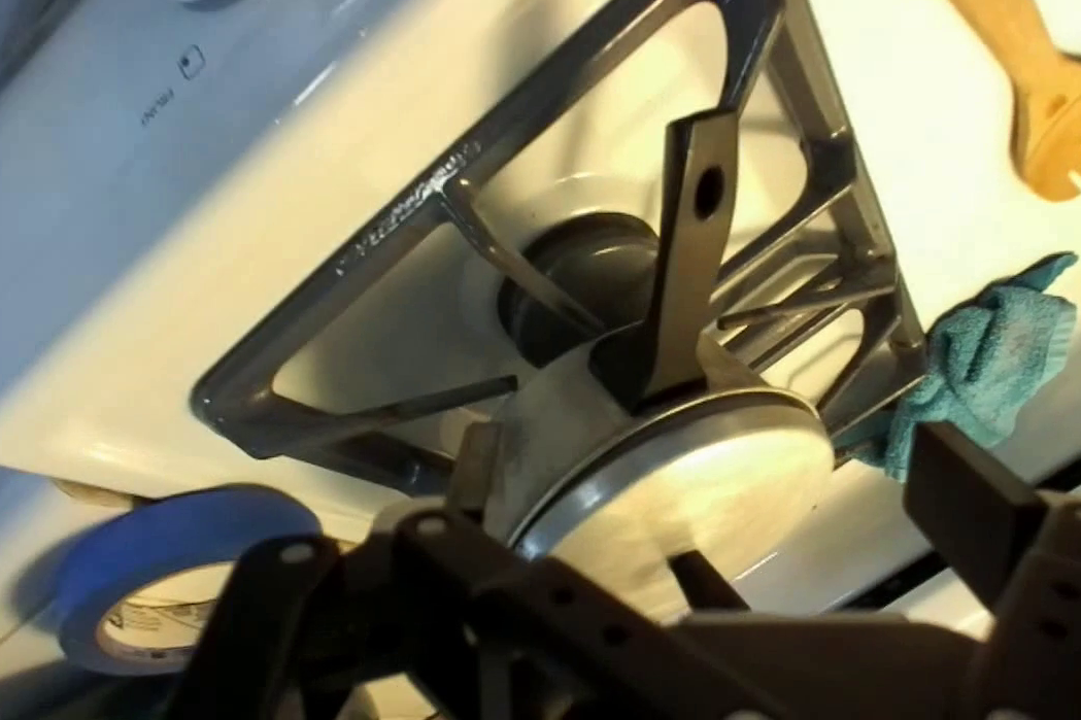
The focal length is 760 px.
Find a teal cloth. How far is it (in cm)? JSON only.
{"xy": [1001, 353], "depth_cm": 47.6}
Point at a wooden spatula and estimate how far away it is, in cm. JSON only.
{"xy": [1078, 124], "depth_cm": 37.8}
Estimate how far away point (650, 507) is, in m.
0.252
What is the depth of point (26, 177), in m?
0.251
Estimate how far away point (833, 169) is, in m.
0.327
